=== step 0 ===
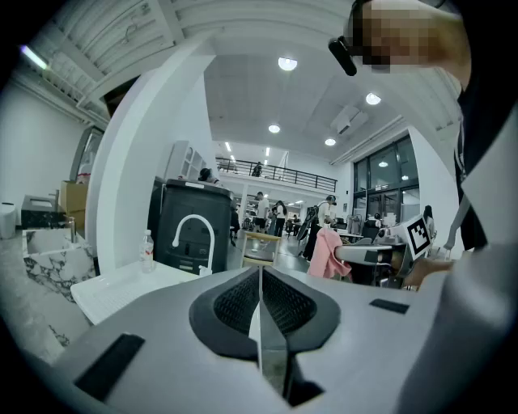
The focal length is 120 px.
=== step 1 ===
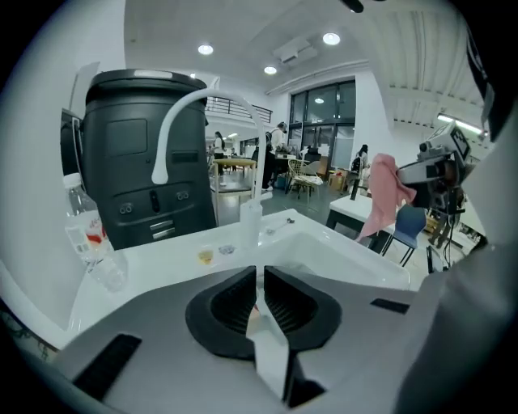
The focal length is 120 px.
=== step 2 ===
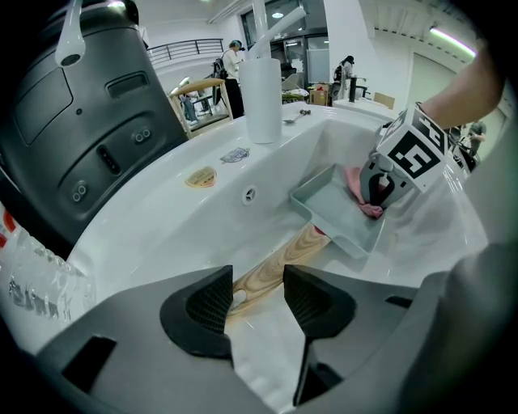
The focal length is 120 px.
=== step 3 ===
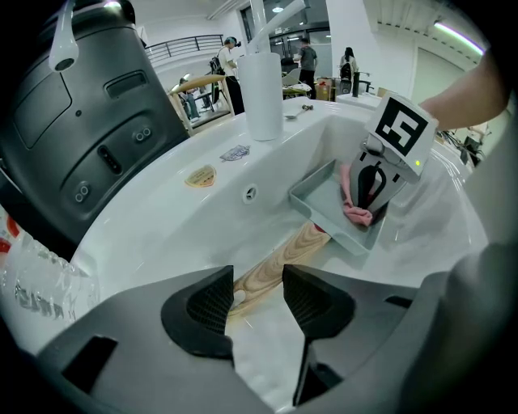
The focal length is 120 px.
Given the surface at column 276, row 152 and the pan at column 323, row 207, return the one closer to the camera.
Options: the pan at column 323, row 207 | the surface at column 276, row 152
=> the surface at column 276, row 152
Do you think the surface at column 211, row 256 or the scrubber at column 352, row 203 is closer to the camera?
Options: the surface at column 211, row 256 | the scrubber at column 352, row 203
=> the surface at column 211, row 256
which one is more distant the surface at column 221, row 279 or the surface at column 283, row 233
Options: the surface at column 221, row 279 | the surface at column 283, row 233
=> the surface at column 283, row 233
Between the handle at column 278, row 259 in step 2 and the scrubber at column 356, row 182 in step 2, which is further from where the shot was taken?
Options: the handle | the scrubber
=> the scrubber
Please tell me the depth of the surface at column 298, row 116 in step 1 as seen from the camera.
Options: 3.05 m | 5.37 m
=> 5.37 m
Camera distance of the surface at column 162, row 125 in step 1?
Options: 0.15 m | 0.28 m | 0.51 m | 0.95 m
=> 0.15 m
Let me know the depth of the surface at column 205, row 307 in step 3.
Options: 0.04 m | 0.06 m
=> 0.06 m
